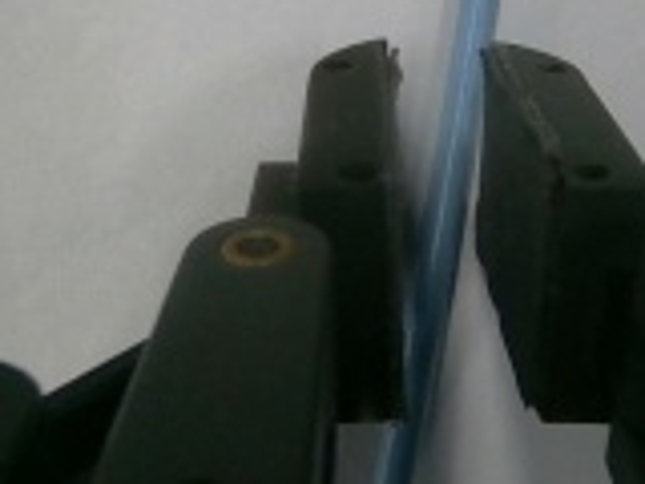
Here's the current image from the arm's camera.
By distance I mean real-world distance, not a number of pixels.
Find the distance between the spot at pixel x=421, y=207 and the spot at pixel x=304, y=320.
roughly 4.5 centimetres
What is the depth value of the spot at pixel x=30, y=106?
11.3 centimetres, roughly.
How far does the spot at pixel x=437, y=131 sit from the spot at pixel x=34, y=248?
About 5.1 centimetres, straight-line.
